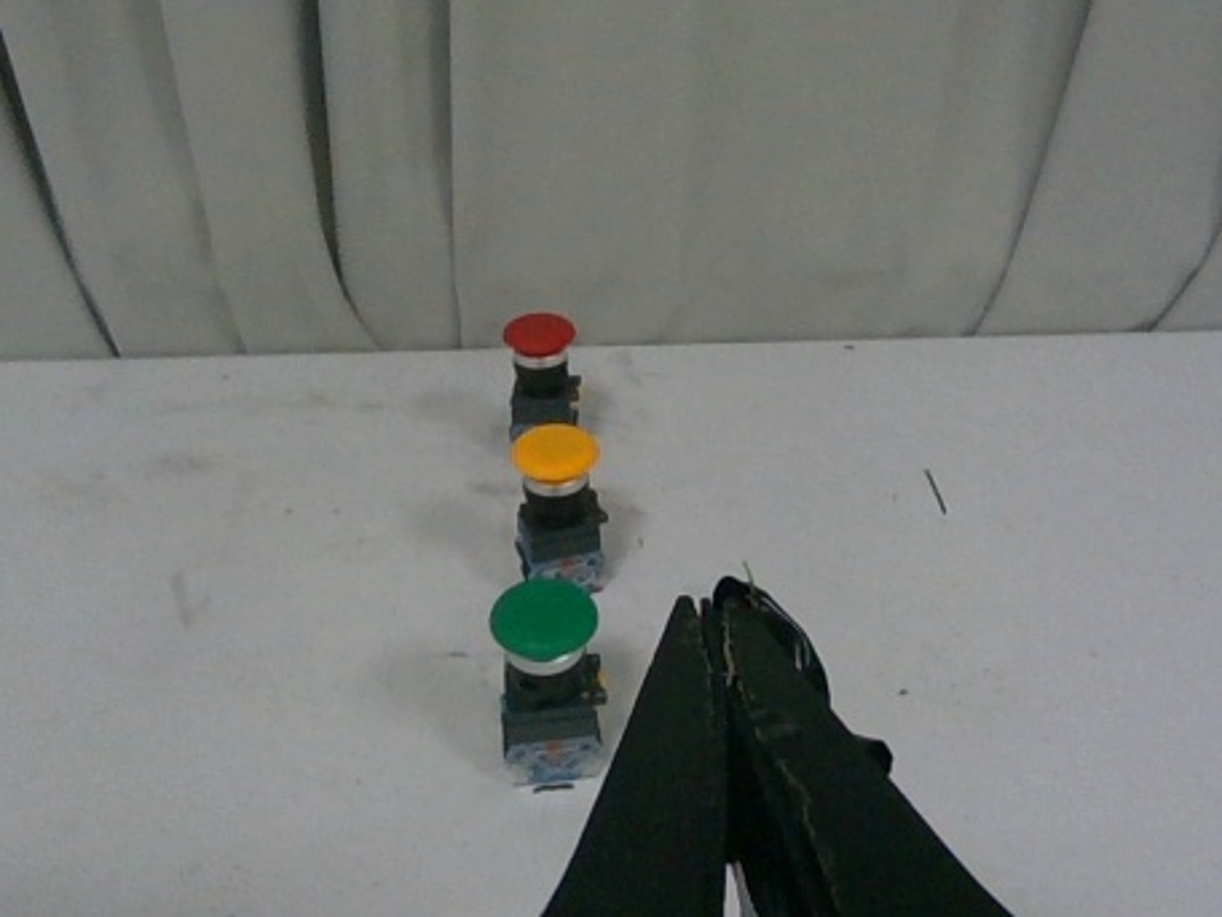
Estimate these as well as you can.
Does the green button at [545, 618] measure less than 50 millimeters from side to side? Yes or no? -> Yes.
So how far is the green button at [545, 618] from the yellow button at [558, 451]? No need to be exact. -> 87 millimeters.
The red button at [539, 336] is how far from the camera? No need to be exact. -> 552 millimeters.
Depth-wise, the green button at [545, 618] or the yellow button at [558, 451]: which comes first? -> The green button.
